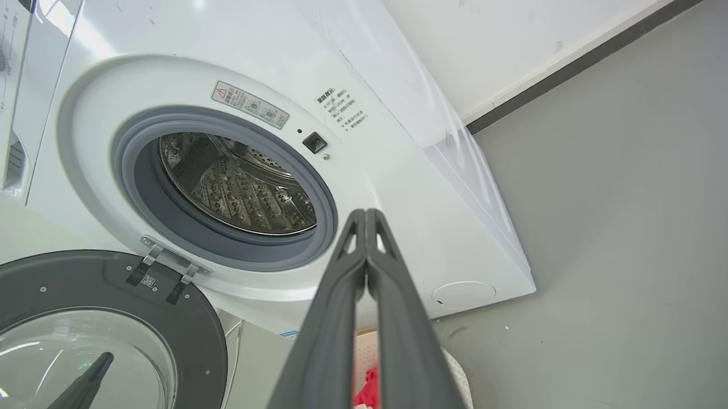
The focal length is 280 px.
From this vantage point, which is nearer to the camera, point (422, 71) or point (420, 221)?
point (420, 221)

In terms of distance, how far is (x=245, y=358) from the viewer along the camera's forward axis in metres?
1.051

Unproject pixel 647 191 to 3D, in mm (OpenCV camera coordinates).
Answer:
(524, -16, 488)

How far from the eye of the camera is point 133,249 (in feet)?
1.698

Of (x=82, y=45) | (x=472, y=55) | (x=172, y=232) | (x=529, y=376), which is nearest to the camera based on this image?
(x=82, y=45)

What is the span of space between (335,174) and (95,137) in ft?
1.069

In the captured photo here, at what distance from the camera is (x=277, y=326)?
2.277 ft

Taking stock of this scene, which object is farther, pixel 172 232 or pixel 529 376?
pixel 172 232

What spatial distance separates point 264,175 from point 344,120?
24.04 inches

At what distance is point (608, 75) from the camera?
70.1 centimetres

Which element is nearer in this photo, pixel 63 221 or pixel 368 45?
pixel 368 45

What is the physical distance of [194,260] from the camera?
55.4 centimetres

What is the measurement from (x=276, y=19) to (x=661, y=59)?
0.894m

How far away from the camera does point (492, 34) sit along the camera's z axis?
0.739 metres

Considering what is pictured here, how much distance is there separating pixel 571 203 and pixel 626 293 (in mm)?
211

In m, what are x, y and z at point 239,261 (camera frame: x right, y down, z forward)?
(-0.239, 0.120, 0.544)

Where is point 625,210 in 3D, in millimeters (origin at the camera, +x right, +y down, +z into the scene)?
(488, 19, 497)

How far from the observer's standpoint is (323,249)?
48.2 cm

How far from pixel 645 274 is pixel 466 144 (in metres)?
0.396

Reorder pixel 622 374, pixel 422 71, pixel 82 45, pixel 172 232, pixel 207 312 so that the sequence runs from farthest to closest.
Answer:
1. pixel 422 71
2. pixel 207 312
3. pixel 172 232
4. pixel 622 374
5. pixel 82 45

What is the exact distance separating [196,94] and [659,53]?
0.989 m

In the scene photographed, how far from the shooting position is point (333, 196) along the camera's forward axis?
1.302 ft

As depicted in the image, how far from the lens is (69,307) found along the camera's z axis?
16.66 inches
